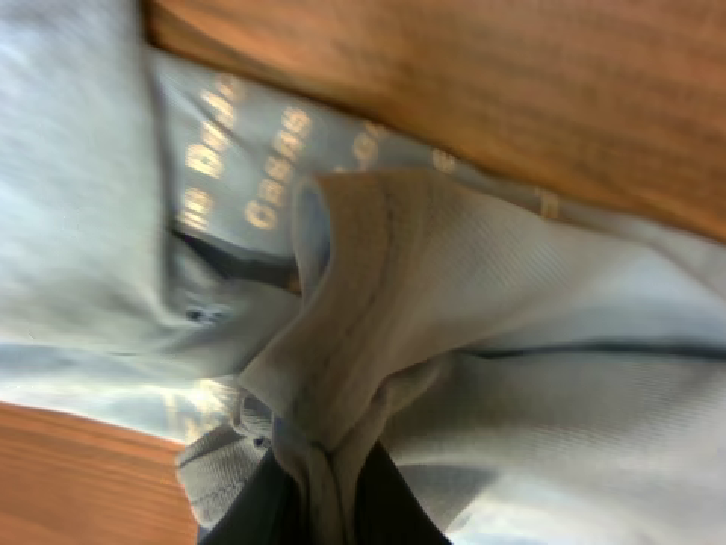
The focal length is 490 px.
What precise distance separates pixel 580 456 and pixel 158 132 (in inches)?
6.38

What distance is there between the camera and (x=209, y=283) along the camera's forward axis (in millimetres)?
161

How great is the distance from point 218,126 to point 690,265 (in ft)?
0.483

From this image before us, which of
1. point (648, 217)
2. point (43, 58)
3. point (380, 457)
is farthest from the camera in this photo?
point (648, 217)

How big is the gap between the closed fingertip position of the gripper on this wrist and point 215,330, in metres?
0.087

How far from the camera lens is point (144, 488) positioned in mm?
236

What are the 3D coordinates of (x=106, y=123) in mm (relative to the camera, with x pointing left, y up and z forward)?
(74, 43, 136)

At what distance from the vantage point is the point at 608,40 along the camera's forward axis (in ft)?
0.418

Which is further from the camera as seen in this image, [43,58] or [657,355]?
[657,355]

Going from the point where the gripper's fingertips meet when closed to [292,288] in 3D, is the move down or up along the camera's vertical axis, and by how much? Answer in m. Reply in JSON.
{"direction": "up", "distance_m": 0.029}

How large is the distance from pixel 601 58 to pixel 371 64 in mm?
59

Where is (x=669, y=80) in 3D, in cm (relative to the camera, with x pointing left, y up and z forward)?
(-7.9, 4.9, 13.2)

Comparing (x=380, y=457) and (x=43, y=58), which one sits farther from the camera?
(x=43, y=58)

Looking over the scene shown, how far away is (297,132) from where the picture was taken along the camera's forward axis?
142 millimetres

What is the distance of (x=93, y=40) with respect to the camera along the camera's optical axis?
0.128 metres

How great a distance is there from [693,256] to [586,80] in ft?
0.212

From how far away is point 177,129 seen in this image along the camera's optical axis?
142 mm

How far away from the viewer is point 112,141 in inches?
5.45

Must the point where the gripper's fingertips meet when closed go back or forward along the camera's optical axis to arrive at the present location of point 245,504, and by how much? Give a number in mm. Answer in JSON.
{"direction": "back", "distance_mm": 33}

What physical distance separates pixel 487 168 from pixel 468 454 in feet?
0.283

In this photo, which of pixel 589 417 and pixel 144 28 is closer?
pixel 144 28

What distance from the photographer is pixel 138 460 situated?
8.89 inches

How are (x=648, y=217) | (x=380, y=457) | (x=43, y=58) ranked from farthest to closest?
(x=648, y=217) → (x=43, y=58) → (x=380, y=457)

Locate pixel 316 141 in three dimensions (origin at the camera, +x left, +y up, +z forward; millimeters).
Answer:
(14, 38, 143)

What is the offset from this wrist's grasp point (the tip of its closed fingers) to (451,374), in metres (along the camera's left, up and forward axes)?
(-0.034, 0.004, 0.057)

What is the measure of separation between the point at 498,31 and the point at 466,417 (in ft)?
0.352

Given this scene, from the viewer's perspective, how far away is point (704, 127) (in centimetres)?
13.7
